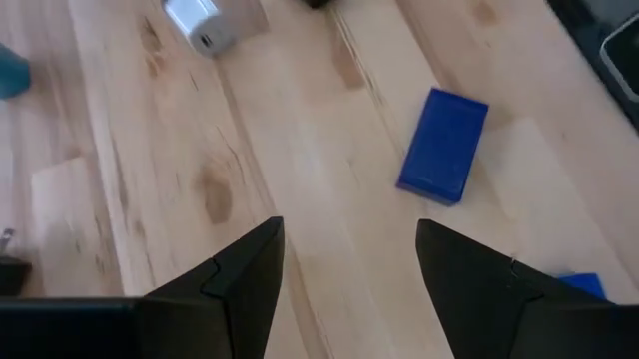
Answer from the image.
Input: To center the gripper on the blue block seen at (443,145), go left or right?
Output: Right.
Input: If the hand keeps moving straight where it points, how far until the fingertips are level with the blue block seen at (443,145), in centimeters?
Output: Looks like 7.8 cm.
